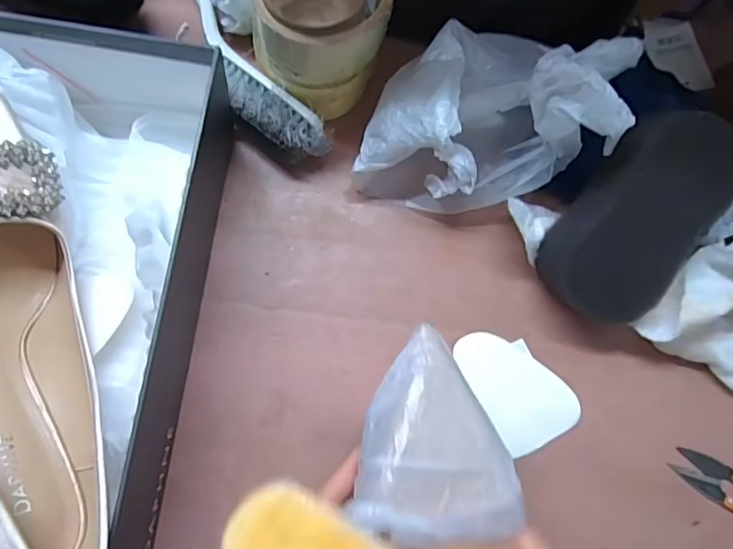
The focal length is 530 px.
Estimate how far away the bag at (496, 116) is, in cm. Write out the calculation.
Edges: (368, 122), (635, 122)
True size ≈ 16.7 cm
Size in the image = 635 − 368 = 267 px
Depth = focal length × true size / size in the image = 530 × 16.7 / 267 = 33.1 cm
